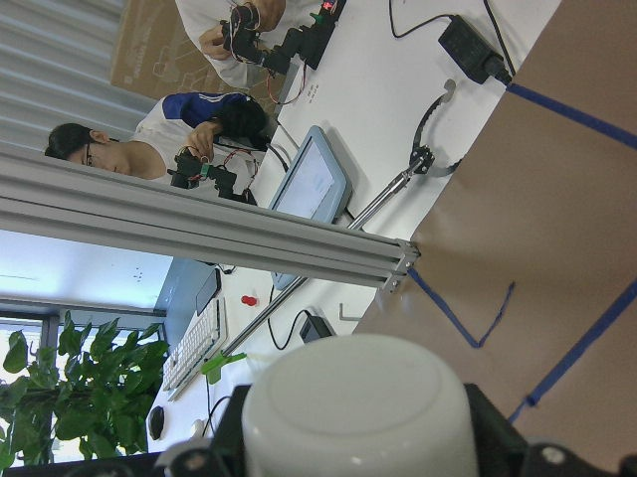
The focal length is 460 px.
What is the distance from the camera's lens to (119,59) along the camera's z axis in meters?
2.49

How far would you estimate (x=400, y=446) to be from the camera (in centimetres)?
10.9

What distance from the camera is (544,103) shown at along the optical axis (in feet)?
1.54

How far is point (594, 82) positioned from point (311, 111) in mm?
677

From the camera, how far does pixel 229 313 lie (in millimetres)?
1198

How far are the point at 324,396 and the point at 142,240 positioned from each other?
1.136 feet

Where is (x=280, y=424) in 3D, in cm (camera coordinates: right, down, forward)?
(-1.1, 4.8, 11.7)

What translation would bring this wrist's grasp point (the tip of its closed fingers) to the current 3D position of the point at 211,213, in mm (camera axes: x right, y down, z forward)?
(-117, -82, 276)

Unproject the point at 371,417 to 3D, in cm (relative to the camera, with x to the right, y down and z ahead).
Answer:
(1.2, 4.6, 11.6)

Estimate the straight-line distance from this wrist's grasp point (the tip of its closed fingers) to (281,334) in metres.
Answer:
0.83

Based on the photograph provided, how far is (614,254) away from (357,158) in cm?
52.2

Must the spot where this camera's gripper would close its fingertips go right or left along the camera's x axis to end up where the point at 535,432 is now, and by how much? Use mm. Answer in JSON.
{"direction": "right", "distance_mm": 184}

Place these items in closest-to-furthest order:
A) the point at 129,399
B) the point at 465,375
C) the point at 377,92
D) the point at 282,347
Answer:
the point at 465,375 → the point at 377,92 → the point at 282,347 → the point at 129,399

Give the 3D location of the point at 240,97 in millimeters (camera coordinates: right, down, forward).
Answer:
(-266, -442, 1470)

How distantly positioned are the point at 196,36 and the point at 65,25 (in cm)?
184.0

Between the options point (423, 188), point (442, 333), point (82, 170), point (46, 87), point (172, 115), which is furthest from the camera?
point (46, 87)

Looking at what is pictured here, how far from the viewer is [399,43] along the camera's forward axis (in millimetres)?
809

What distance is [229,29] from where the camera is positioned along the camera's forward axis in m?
1.14

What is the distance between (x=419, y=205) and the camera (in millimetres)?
699

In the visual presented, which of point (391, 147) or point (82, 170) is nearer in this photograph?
point (82, 170)

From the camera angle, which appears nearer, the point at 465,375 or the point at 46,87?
the point at 465,375

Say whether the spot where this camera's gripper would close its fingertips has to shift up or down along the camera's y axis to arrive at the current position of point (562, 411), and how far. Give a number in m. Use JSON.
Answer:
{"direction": "down", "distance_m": 0.096}

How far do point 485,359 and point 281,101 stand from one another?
884 millimetres

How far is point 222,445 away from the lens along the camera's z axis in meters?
0.12

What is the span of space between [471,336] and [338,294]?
35.9cm

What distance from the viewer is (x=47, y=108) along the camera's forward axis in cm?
289.0

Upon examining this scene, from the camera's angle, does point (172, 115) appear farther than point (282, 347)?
Yes
